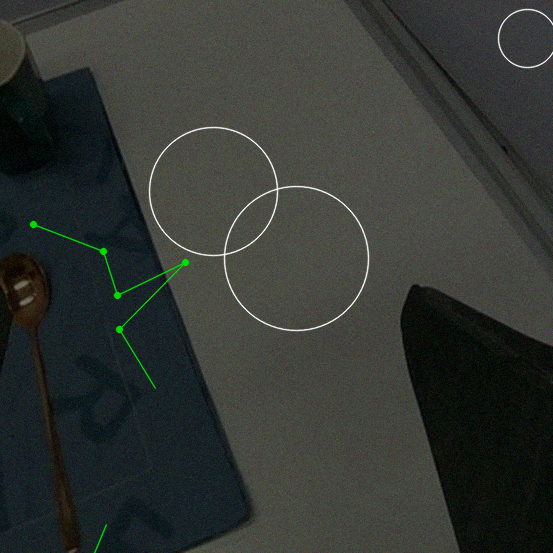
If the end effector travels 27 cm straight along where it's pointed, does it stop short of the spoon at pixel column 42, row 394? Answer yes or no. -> No
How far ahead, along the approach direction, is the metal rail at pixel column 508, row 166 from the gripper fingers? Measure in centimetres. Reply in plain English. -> Still 28.5 cm.
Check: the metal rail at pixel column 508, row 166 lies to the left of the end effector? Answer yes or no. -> No
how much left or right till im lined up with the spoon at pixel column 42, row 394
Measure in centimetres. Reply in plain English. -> Around 10.8 cm to the left.
